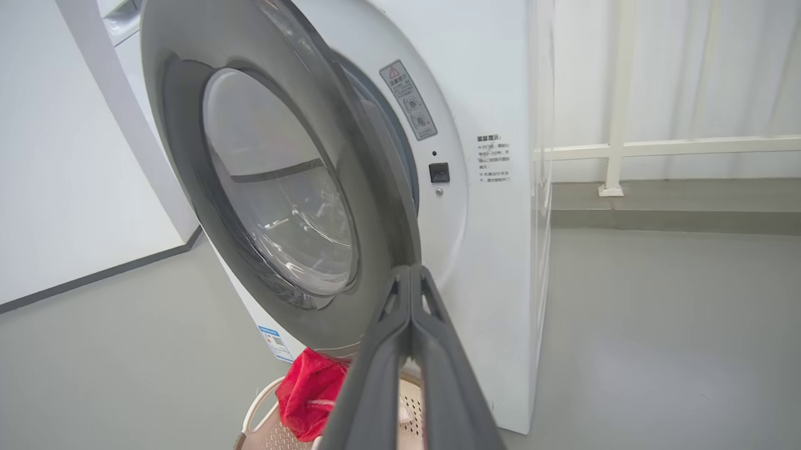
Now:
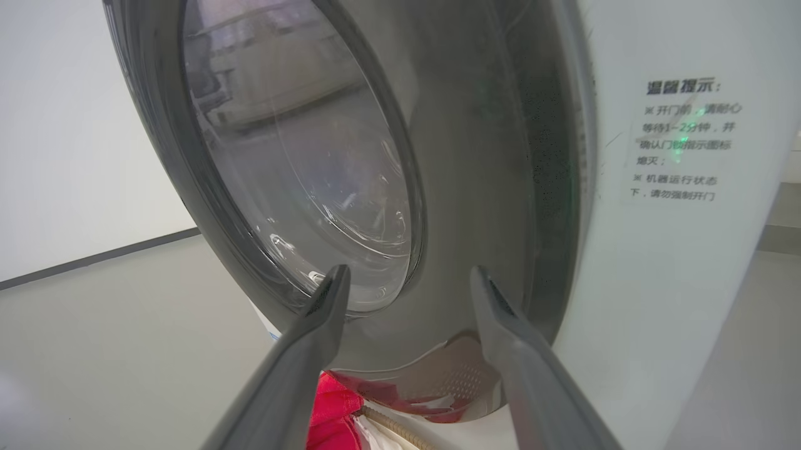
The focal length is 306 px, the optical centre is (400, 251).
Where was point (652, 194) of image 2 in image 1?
[487, 180]
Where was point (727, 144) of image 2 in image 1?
[508, 158]
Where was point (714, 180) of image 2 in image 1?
[507, 172]
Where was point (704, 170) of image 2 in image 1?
[503, 169]
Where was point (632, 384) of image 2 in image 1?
[503, 280]
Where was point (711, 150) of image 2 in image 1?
[503, 161]
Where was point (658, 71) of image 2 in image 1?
[480, 132]
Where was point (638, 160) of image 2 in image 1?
[479, 167]
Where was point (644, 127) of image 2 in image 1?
[479, 154]
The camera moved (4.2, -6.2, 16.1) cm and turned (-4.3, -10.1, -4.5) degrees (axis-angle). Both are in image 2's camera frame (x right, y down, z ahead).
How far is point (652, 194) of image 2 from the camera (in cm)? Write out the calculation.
Match in image 1: (487, 180)
Lens distortion: small
With the camera's turn undone = (487, 180) rotated by (4.3, 10.1, 4.5) degrees = (559, 159)
Disparity in x = 559 − 652 = -93 px
Pixels from centre = 559 − 400 = 159 px
Depth = (focal length × move right − pixels from centre × move ahead) ÷ disparity = (306 × 4.2 − 159 × 16.1) ÷ (-93) = (1285.2 − 2559.9) ÷ (-93) = -1274.7 ÷ (-93) = 13.7 cm
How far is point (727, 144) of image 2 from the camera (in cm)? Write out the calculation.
Match in image 1: (508, 158)
Lens distortion: too large to triangulate
Depth by eye ≈ 10.6 cm
